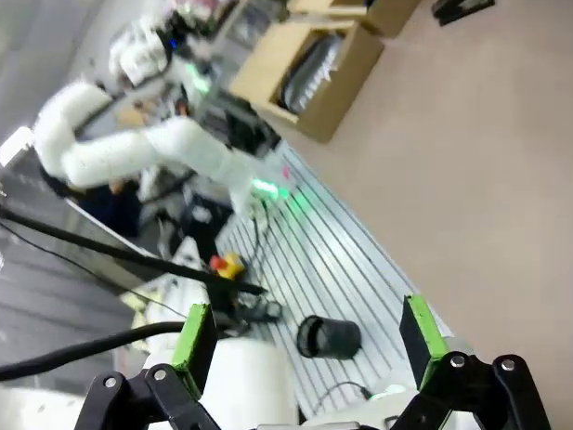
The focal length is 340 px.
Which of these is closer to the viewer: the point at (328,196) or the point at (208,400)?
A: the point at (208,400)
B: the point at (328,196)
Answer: A
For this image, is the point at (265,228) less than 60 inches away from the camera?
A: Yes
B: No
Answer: A
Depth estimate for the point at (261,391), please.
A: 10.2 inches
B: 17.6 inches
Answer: A
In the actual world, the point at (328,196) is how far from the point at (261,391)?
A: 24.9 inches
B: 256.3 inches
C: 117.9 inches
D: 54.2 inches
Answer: A
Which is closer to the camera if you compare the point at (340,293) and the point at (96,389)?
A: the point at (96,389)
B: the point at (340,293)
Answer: A
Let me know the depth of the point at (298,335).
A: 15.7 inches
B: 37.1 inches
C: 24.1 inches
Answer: C
